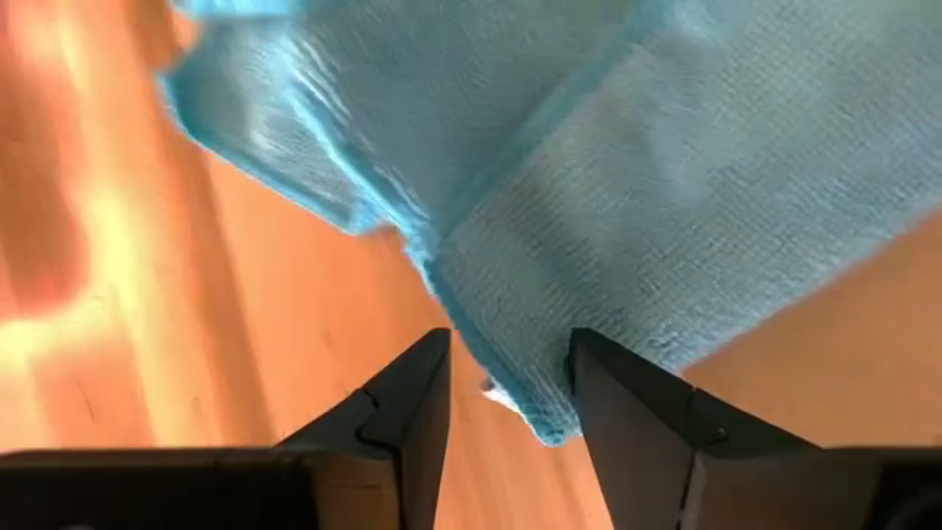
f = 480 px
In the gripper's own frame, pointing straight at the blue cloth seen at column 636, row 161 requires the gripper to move up.
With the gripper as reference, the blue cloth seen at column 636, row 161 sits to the right.
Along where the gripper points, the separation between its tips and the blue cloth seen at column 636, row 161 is 1.7cm.
